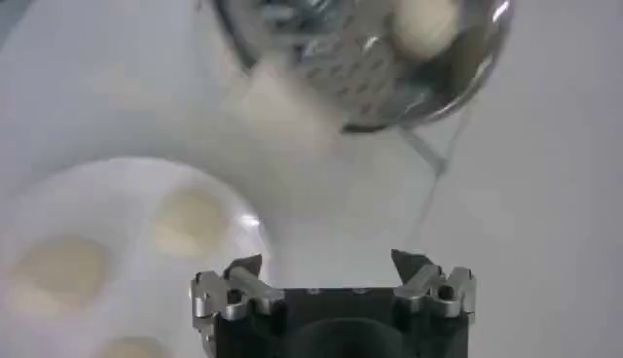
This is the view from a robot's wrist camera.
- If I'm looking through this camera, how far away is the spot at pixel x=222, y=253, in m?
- Maybe 0.41 meters.
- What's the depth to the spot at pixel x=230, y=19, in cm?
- Maybe 25 centimeters.
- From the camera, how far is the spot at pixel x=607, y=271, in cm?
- The spot at pixel x=607, y=271 sits about 53 centimeters away.
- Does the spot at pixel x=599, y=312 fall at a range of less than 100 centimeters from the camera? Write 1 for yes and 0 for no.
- 1
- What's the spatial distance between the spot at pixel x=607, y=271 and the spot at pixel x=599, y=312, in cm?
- Close to 7 centimeters.
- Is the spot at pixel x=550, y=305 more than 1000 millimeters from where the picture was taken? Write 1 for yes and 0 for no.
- 0
